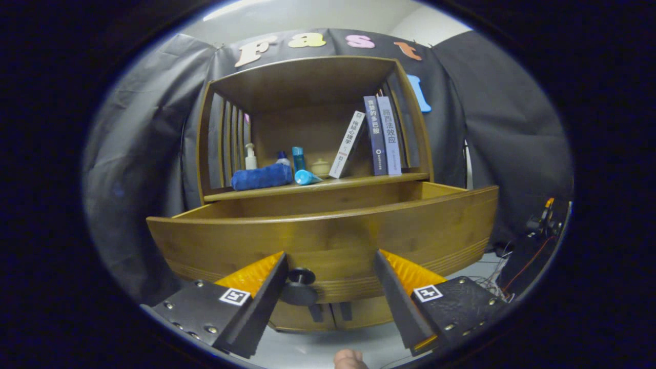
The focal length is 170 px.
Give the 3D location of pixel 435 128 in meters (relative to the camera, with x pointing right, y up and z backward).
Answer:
(0.573, 0.398, -0.732)

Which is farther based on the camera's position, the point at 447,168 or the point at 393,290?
the point at 447,168

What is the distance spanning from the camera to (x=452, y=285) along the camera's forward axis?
6.2 cm

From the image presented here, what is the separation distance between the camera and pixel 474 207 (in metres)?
0.15

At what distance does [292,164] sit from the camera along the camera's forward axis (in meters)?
0.65

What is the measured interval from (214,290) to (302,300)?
86 millimetres

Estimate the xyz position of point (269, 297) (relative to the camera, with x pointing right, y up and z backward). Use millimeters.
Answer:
(-40, -80, -83)

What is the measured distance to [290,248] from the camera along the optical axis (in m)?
0.15

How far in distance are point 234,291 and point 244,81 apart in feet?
1.82

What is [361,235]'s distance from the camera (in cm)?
15.1

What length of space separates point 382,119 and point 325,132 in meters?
0.31

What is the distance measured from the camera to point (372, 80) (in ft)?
1.45

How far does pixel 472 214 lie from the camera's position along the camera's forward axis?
154 mm

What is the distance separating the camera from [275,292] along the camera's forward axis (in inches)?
3.77

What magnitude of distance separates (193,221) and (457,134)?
1.20 metres

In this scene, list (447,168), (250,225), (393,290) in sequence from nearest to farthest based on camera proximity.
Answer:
(393,290)
(250,225)
(447,168)

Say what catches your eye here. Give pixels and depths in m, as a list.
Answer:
- light blue tube [305,177]: 0.331 m
- rolled blue cloth [262,177]: 0.413 m
- blue bottle [299,158]: 0.577 m
- countertop [358,182]: 0.328 m
- white pump bottle [250,156]: 0.559 m

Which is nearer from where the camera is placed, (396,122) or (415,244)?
(415,244)
